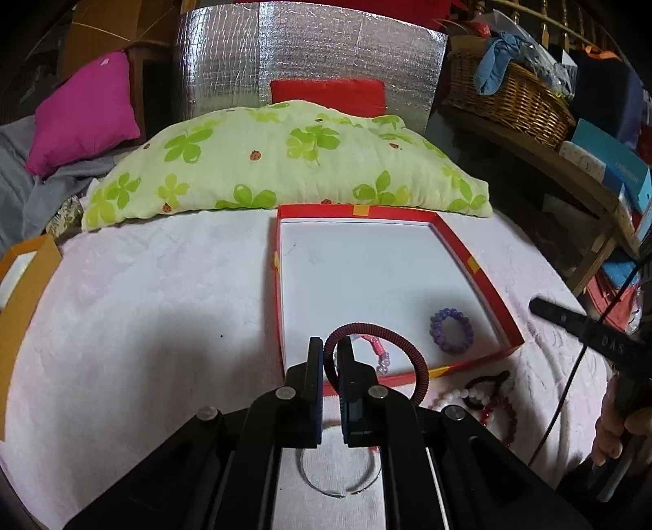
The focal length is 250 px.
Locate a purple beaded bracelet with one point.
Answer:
(451, 330)

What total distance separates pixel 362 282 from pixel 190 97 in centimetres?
96.9

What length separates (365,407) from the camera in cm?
7.6

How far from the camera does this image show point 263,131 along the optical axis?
377 millimetres

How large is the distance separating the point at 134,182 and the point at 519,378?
652mm

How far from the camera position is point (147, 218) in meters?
0.347

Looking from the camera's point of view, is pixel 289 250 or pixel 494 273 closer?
pixel 289 250

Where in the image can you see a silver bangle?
(338, 485)

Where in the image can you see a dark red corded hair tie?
[420,367]

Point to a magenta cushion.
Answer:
(86, 110)

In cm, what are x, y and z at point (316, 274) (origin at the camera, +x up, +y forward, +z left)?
(0.6, 28.9, 1.1)

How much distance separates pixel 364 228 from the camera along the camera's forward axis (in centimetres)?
36.7

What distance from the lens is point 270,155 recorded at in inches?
14.46

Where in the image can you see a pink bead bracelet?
(377, 351)

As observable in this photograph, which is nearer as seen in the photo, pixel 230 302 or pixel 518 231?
pixel 230 302

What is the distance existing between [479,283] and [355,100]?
77.1 centimetres

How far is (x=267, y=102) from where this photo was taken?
0.738 m

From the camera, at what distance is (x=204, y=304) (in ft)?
0.806

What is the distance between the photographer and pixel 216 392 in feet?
0.599

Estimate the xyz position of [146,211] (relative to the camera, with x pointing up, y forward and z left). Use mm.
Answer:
(117, 338, 306)

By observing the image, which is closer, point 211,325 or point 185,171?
point 211,325

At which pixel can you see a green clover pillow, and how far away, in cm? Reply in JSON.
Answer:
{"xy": [285, 159], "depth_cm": 37.4}

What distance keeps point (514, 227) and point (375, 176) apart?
0.448 m
